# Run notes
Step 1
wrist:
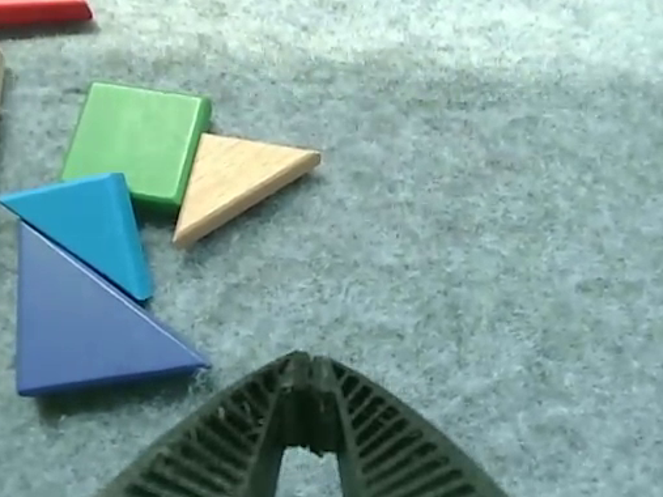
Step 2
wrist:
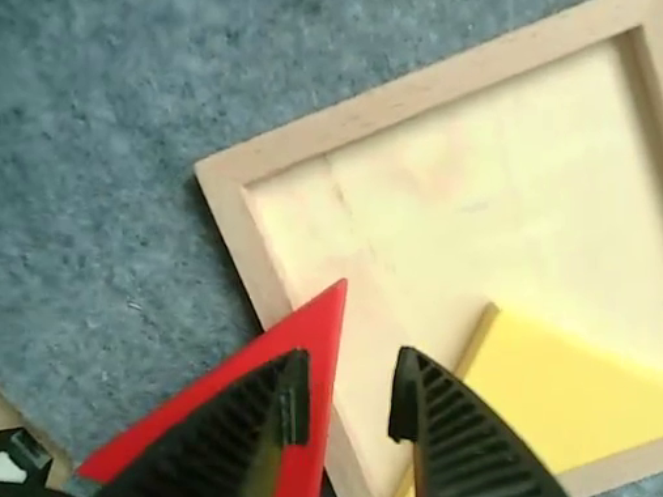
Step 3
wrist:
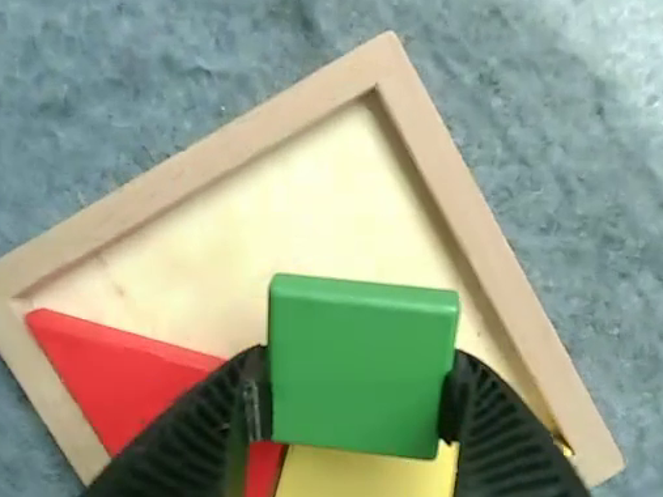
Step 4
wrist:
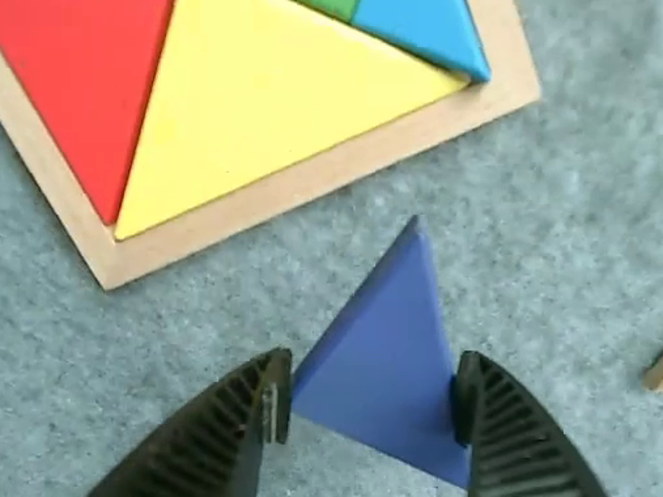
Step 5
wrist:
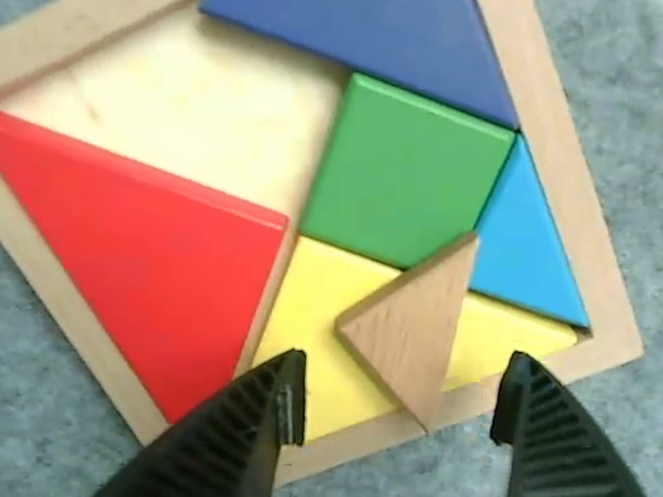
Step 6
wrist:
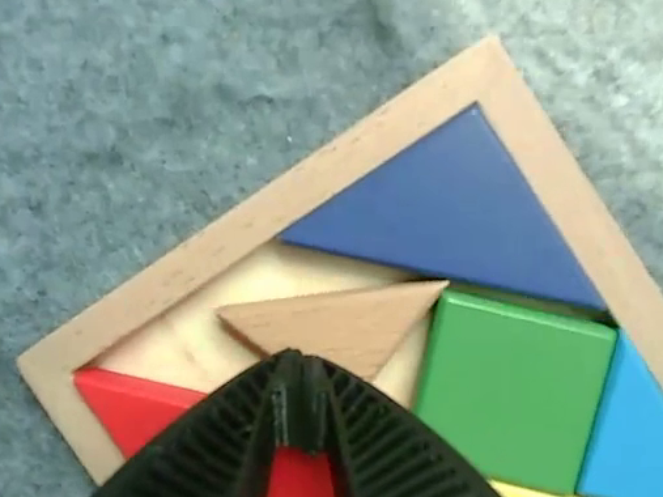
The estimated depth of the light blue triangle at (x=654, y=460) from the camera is 0.12 m.
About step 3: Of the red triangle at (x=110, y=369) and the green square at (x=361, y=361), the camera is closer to the green square.
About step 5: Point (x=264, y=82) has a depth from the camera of 0.12 m.
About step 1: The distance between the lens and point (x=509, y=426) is 0.16 m.
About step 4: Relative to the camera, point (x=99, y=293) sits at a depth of 0.17 m.
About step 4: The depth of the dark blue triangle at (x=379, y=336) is 0.13 m.
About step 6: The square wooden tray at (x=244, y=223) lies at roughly 0.12 m from the camera.
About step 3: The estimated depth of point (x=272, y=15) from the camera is 0.15 m.
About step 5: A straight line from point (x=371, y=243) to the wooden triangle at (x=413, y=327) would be 0.02 m long.
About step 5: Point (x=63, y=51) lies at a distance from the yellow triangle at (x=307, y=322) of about 0.07 m.
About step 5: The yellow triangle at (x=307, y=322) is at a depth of 0.13 m.
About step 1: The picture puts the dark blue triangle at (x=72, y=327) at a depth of 0.15 m.
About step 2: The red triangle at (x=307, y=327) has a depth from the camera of 0.15 m.
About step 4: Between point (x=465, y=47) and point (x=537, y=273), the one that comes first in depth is point (x=465, y=47).
